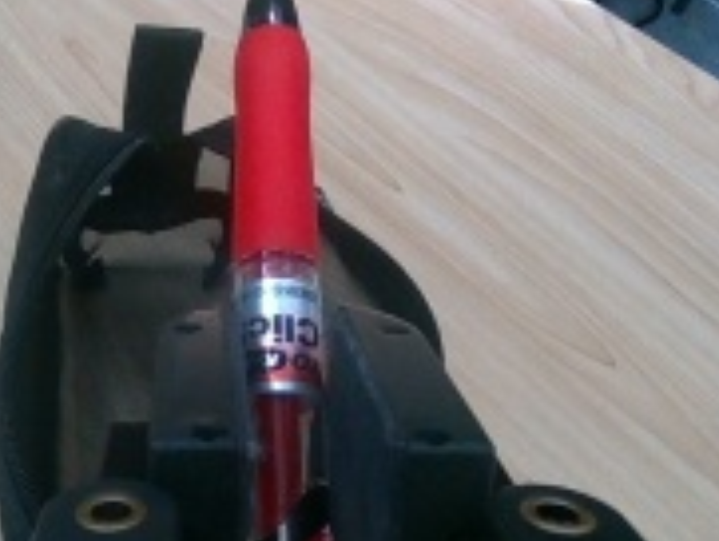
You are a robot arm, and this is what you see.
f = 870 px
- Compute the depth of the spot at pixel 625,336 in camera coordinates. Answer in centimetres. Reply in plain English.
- The range from the camera to the spot at pixel 625,336 is 31.4 centimetres.
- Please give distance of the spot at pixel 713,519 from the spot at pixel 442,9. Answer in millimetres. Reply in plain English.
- The segment joining the spot at pixel 713,519 and the spot at pixel 442,9 has a length of 264 millimetres.
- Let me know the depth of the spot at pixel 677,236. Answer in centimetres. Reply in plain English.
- Seen from the camera, the spot at pixel 677,236 lies at a depth of 35.8 centimetres.
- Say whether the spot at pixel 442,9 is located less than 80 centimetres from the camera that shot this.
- yes
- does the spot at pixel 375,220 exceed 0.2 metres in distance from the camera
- yes
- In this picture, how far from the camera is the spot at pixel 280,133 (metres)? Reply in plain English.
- The spot at pixel 280,133 lies at roughly 0.163 metres from the camera.
